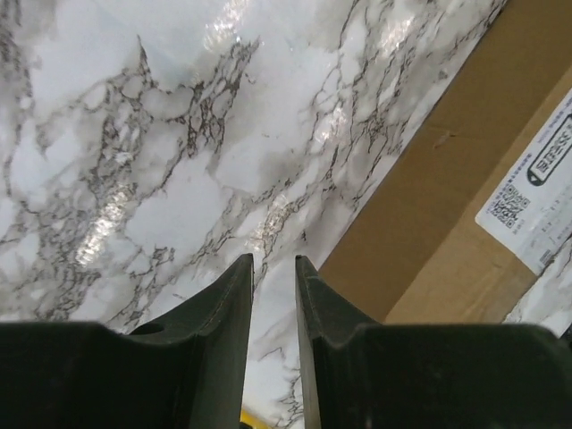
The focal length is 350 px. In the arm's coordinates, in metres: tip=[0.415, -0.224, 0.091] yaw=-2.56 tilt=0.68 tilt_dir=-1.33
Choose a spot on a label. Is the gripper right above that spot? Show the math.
Label: pixel (527, 214)
Going straight down, the gripper lands at: (249, 224)
Offset right in the picture ≈ 0.123 m
Offset up in the picture ≈ 0.016 m
Picture right, in the arm's axes = (cos(yaw), sin(yaw)) = (cos(-2.56), sin(-2.56)) = (-0.836, -0.549)
Picture up, in the arm's axes = (-sin(yaw), cos(yaw)) = (0.549, -0.836)
Move = offset right × picture right + offset up × picture up = 0.123 × (-0.836, -0.549) + 0.016 × (0.549, -0.836) = (-0.094, -0.081) m
Target = tip + move = (0.415, -0.224) + (-0.094, -0.081) = (0.321, -0.305) m
Length of the move = √((-0.094)² + (-0.081)²) = 0.124 m
Lined up (within 0.02 m)? 0.124 ≥ 0.02, so no
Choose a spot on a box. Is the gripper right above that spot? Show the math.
Box: pixel (416, 261)
Going straight down, the gripper lands at: (249, 224)
Offset right in the picture ≈ 0.072 m
Offset up in the picture ≈ -0.008 m
Picture right, in the arm's axes = (cos(yaw), sin(yaw)) = (cos(-2.56), sin(-2.56)) = (-0.836, -0.549)
Picture up, in the arm's axes = (-sin(yaw), cos(yaw)) = (0.549, -0.836)
Move = offset right × picture right + offset up × picture up = 0.072 × (-0.836, -0.549) + (-0.008) × (0.549, -0.836) = (-0.065, -0.033) m
Target = tip + move = (0.415, -0.224) + (-0.065, -0.033) = (0.350, -0.257) m
Length of the move = √((-0.065)² + (-0.033)²) = 0.073 m
Lined up (within 0.02 m)? 0.073 ≥ 0.02, so no
